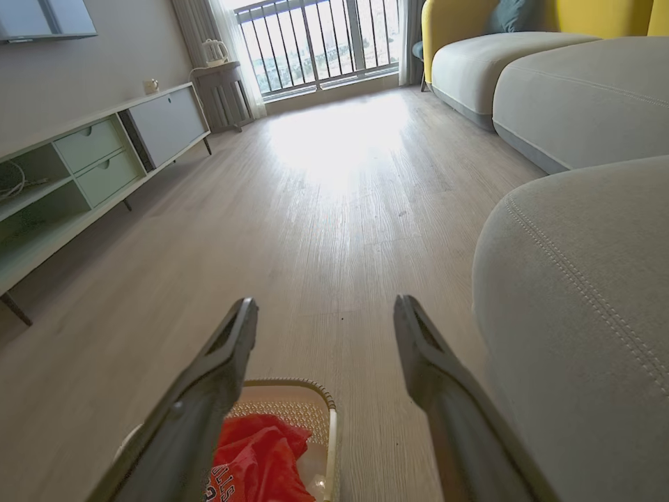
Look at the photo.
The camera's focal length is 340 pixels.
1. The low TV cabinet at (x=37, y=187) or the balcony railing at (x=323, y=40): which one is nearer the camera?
The low TV cabinet.
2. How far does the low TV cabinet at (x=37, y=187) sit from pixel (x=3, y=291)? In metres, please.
0.48 metres.
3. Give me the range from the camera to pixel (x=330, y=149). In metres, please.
2.09 metres.
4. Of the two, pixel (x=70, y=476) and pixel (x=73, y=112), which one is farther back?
Pixel (x=73, y=112).
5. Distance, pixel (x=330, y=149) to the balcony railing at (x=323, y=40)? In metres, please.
2.19 metres.
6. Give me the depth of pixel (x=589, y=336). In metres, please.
0.29 metres.
